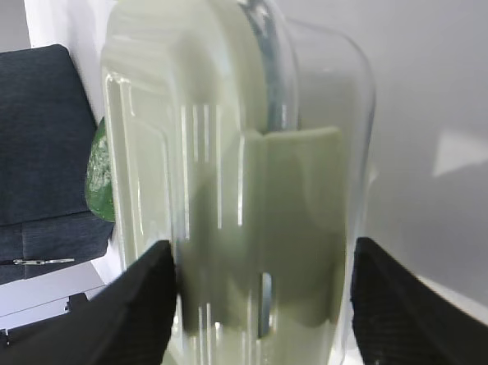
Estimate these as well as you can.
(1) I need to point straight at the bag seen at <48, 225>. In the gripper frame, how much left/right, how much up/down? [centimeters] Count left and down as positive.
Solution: [19.0, 11.5]
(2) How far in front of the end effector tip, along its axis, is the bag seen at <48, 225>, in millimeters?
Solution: 227
